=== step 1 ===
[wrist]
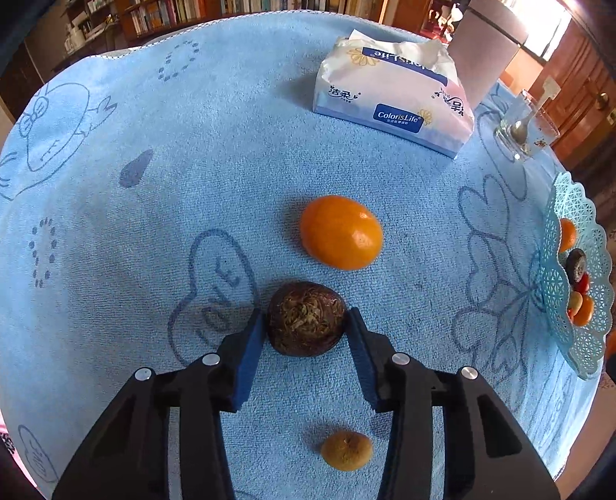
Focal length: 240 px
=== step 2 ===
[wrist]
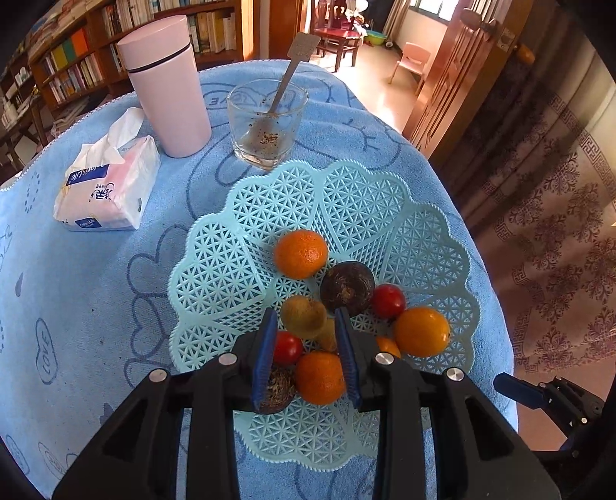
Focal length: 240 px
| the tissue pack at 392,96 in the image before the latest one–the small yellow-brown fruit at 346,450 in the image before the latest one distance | 220mm |
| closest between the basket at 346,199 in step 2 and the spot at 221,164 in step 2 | the basket at 346,199 in step 2 |
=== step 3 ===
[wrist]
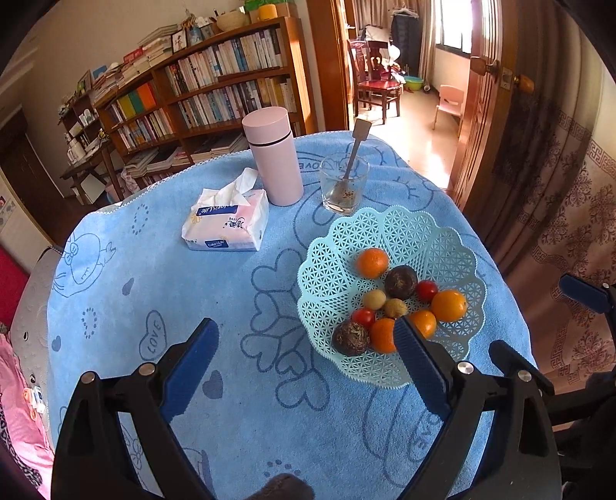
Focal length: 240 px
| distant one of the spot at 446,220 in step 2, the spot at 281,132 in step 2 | the spot at 281,132 in step 2 |
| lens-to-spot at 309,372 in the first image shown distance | 118mm |
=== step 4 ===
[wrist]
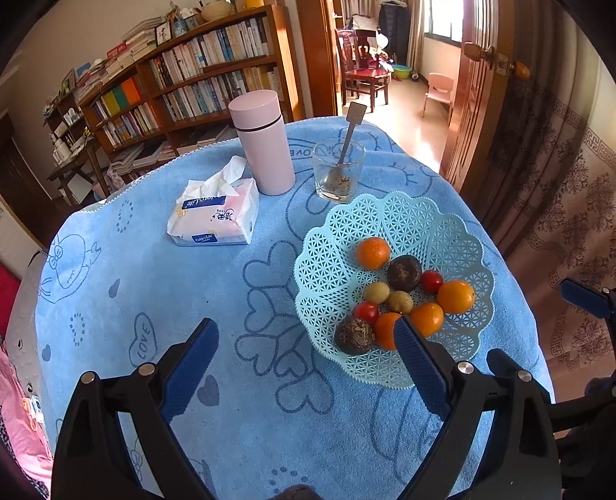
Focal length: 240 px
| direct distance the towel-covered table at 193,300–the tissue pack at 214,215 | 116mm |
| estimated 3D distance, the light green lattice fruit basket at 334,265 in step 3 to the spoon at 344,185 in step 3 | 114mm |
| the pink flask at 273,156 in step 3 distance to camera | 313mm |
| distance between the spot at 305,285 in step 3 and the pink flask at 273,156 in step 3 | 186mm |
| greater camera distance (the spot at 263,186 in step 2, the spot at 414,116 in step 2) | the spot at 414,116 in step 2 |
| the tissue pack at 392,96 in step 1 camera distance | 132mm |
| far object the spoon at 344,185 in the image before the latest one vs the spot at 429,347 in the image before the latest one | the spoon at 344,185 in the image before the latest one |
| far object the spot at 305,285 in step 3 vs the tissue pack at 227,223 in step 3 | the tissue pack at 227,223 in step 3 |
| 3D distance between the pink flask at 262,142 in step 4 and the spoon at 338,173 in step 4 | 109mm |
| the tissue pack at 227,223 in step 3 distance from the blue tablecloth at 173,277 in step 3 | 132mm |
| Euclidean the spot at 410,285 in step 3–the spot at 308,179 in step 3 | 267mm |
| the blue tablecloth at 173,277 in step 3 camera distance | 339mm |
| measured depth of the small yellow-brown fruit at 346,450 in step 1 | 89mm |
